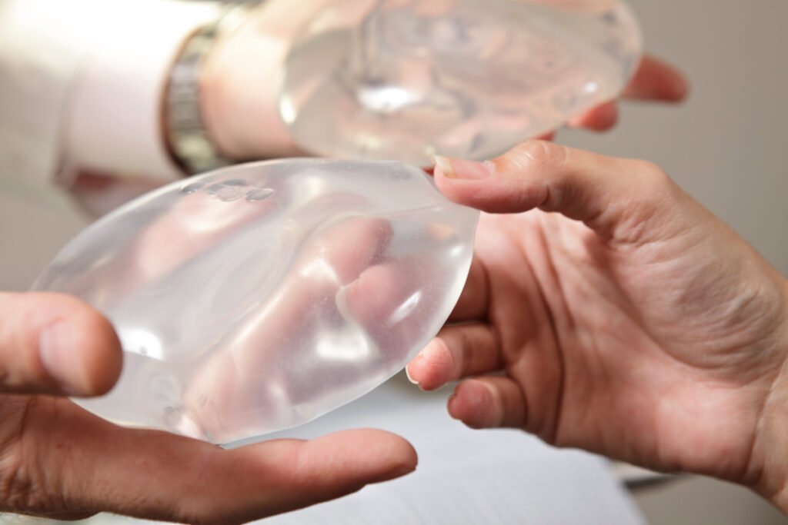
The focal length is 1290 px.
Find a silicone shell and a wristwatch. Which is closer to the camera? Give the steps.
Silicone shell: pixel (267, 291), depth ≈ 29.3 cm
Wristwatch: pixel (188, 98), depth ≈ 51.4 cm
Comparison: 29.3 < 51.4
Answer: silicone shell
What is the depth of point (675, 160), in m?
0.71
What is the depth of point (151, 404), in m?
0.29
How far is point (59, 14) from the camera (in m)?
0.52
